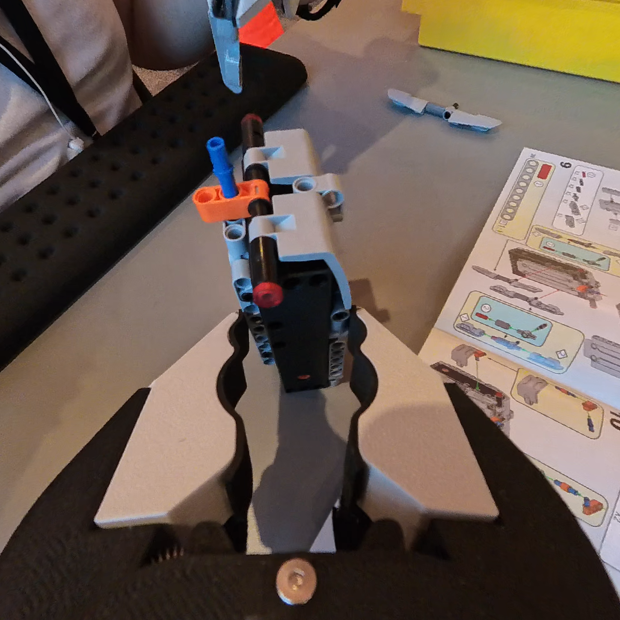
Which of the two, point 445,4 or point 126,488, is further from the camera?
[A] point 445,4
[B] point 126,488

A

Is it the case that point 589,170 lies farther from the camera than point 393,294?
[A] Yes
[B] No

A

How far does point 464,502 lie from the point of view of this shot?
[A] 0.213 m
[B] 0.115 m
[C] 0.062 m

C

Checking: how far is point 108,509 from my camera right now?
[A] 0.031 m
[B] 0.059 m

B

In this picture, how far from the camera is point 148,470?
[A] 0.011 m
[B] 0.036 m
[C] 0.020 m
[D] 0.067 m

D

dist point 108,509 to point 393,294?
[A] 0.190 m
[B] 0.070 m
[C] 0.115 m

A

